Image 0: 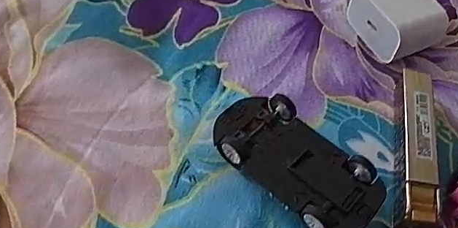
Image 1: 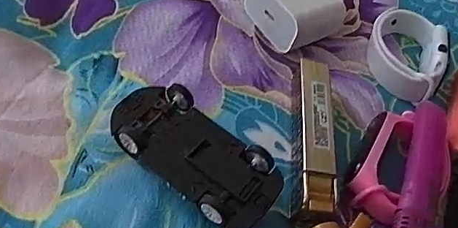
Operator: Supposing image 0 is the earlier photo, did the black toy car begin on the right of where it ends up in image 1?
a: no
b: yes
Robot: b
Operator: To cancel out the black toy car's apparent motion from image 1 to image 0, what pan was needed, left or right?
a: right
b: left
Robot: a
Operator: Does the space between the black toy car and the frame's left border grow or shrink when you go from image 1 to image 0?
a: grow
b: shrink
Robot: a
